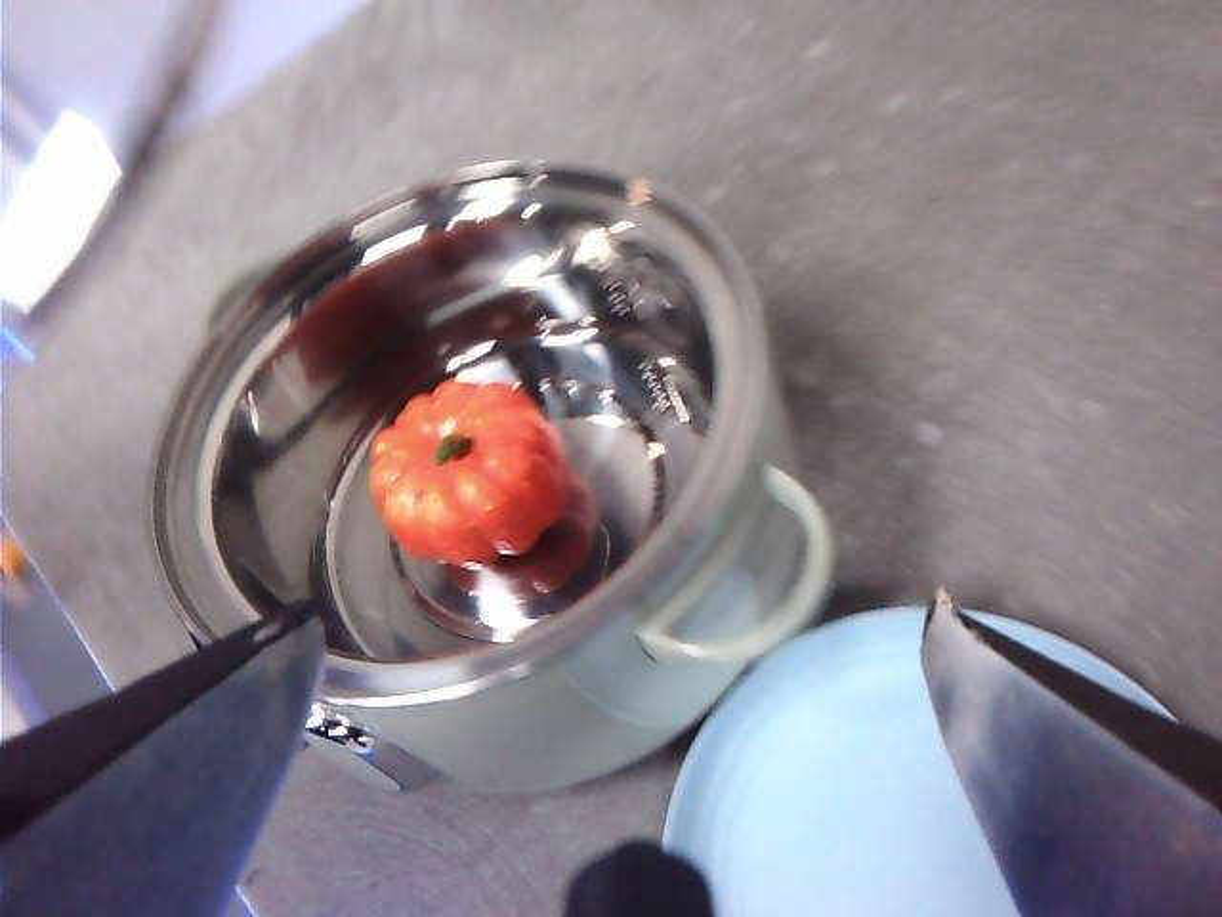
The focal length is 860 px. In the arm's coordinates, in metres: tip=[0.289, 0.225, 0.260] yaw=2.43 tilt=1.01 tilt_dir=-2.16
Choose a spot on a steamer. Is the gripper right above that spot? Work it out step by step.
Steamer: pixel (573, 717)
Going straight down, the gripper lands at: (743, 893)
Error right in the image ≈ -0.047 m
Error up in the image ≈ 0.039 m
Image right, in the arm's axes = (cos(yaw), sin(yaw)) = (cos(2.43), sin(2.43)) = (-0.757, 0.653)
Image up, in the arm's axes = (-sin(yaw), cos(yaw)) = (-0.653, -0.757)
Move = error right × image right + error up × image up = -0.047 × (-0.757, 0.653) + 0.039 × (-0.653, -0.757) = (0.010, -0.060) m
New position = tip + move = (0.289, 0.225) + (0.010, -0.060) = (0.299, 0.165) m
Length of the move = √(0.010² + (-0.060)²) = 0.061 m
Lined up (within 0.02 m)? 0.061 ≥ 0.02, so no
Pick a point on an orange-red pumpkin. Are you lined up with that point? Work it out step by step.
Orange-red pumpkin: pixel (468, 469)
Going straight down, the gripper lands at: (743, 893)
Error right in the image ≈ -0.087 m
Error up in the image ≈ 0.131 m
Image right, in the arm's axes = (cos(yaw), sin(yaw)) = (cos(2.43), sin(2.43)) = (-0.757, 0.653)
Image up, in the arm's axes = (-sin(yaw), cos(yaw)) = (-0.653, -0.757)
Move = error right × image right + error up × image up = -0.087 × (-0.757, 0.653) + 0.131 × (-0.653, -0.757) = (-0.020, -0.156) m
New position = tip + move = (0.289, 0.225) + (-0.020, -0.156) = (0.269, 0.069) m
Length of the move = √((-0.020)² + (-0.156)²) = 0.157 m
Lined up (within 0.02 m)? 0.157 ≥ 0.02, so no
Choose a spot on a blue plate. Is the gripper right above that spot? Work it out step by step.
Blue plate: pixel (841, 784)
Going straight down, the gripper lands at: (743, 893)
Error right in the image ≈ 0.041 m
Error up in the image ≈ 0.037 m
Image right, in the arm's axes = (cos(yaw), sin(yaw)) = (cos(2.43), sin(2.43)) = (-0.757, 0.653)
Image up, in the arm's axes = (-sin(yaw), cos(yaw)) = (-0.653, -0.757)
Move = error right × image right + error up × image up = 0.041 × (-0.757, 0.653) + 0.037 × (-0.653, -0.757) = (-0.055, -0.001) m
New position = tip + move = (0.289, 0.225) + (-0.055, -0.001) = (0.234, 0.224) m
Length of the move = √((-0.055)² + (-0.001)²) = 0.055 m
Lined up (within 0.02 m)? 0.055 ≥ 0.02, so no
